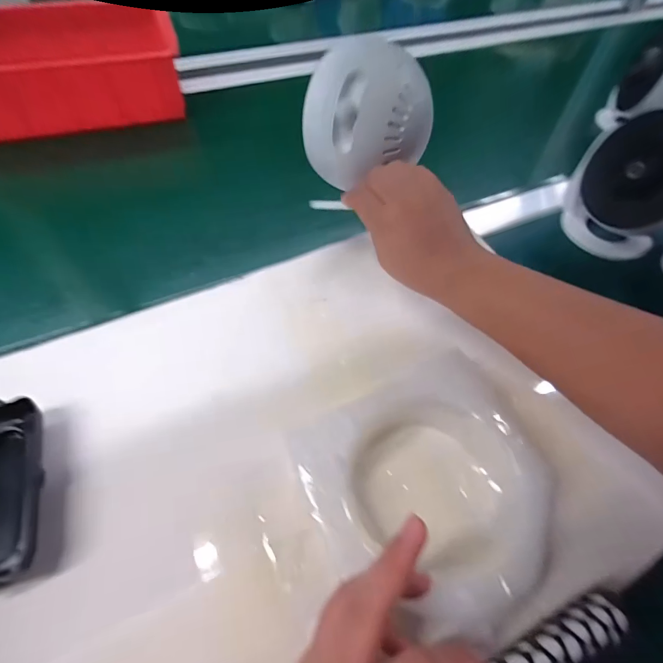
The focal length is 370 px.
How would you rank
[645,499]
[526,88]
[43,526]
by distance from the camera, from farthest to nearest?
1. [526,88]
2. [645,499]
3. [43,526]

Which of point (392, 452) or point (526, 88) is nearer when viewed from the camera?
point (392, 452)

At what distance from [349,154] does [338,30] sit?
847 millimetres

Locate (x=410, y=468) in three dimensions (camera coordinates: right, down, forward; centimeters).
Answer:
(5.6, 9.8, 26.7)

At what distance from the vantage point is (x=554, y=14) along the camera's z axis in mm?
919

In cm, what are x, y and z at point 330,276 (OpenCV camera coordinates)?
(-0.1, -5.4, 36.4)

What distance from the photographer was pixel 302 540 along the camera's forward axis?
0.240m

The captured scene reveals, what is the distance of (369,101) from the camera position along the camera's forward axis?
27.9cm

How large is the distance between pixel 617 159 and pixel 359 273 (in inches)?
10.86

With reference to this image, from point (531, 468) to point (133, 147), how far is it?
1.854 ft

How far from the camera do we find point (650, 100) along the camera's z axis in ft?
1.612

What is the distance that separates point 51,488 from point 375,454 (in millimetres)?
216

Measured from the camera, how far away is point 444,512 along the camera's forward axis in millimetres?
257

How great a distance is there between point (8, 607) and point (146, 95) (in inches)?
21.21

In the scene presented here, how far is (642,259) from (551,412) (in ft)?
0.740

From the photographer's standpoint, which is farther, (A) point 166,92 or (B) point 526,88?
(B) point 526,88

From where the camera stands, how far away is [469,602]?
194mm

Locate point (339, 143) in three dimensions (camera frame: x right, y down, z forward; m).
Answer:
(0.006, -0.150, 0.299)

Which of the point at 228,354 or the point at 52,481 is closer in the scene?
the point at 52,481

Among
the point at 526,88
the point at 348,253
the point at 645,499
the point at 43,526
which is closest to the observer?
the point at 43,526

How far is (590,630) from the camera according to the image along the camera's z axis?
172 mm

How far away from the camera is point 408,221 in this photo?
0.274 metres

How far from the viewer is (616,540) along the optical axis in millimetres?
247
